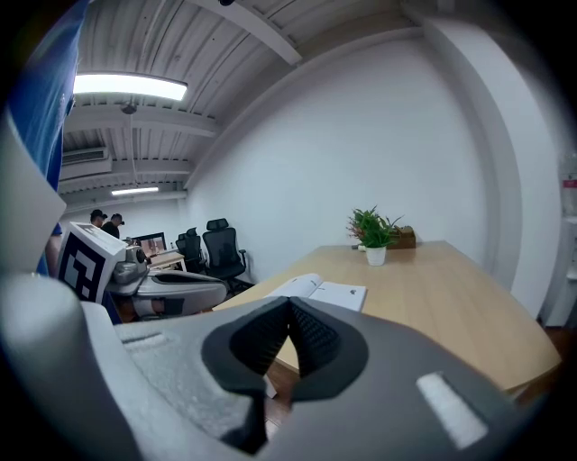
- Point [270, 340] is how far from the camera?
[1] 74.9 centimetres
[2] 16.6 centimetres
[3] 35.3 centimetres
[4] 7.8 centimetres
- 4
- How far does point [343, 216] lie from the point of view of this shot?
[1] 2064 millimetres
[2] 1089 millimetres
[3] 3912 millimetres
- 2
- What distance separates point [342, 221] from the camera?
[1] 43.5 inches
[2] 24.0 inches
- 1
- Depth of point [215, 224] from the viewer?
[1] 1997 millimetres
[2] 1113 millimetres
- 1
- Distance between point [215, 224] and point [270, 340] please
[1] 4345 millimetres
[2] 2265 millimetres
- 2
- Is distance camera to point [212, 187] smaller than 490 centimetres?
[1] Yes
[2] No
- 1
